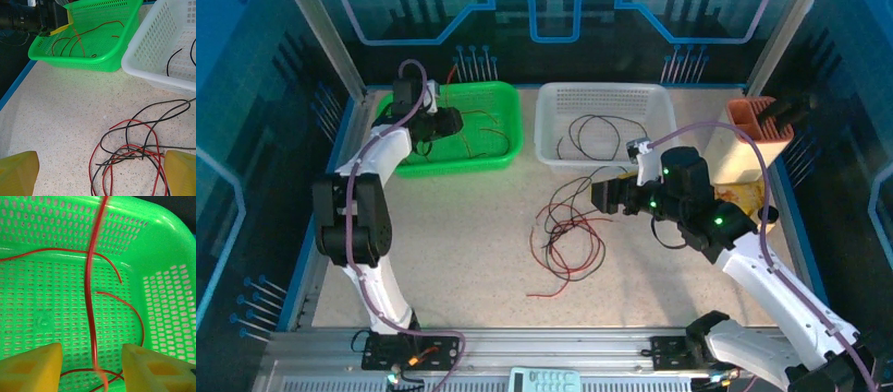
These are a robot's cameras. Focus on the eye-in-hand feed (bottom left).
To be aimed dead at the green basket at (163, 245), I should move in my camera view up.
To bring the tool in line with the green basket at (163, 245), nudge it right.
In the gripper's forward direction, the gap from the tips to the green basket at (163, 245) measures 15.9 cm.
